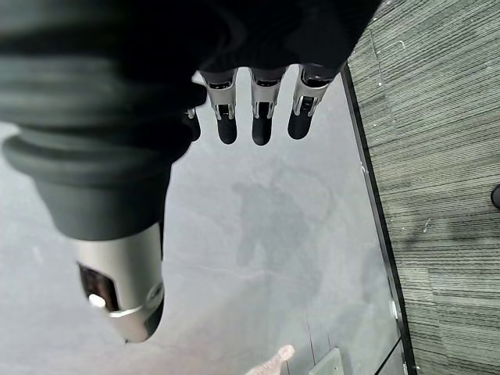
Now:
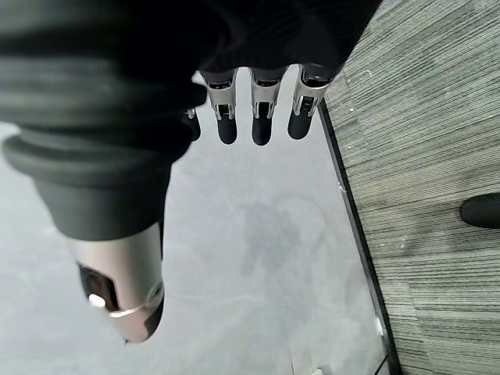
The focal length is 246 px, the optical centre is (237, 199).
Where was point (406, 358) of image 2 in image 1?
[419, 341]
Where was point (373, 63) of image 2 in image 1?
[407, 33]
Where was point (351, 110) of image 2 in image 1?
[380, 85]
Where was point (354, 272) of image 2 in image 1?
[372, 255]
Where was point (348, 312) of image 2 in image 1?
[364, 295]
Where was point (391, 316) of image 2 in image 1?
[406, 300]
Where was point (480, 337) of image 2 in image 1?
[498, 324]
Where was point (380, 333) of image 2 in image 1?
[395, 316]
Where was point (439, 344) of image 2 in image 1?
[455, 330]
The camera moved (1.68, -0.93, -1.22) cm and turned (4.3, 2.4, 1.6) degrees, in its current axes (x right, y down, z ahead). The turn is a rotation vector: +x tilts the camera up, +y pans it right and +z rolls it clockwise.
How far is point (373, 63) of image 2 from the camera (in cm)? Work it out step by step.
Same point in image 1: (407, 33)
Lens distortion: small
Corrected for the turn = (407, 33) rotated by (-4.3, -2.4, -1.6) degrees = (381, 58)
Parallax in x = 381 - 373 = 8 px, too small to triangulate
Estimated depth ≈ 67.7 cm
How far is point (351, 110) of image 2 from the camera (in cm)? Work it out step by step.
Same point in image 1: (380, 85)
Lens distortion: small
Corrected for the turn = (380, 85) rotated by (-4.3, -2.4, -1.6) degrees = (360, 105)
Parallax in x = 360 - 351 = 9 px, too small to triangulate
Estimated depth ≈ 72.5 cm
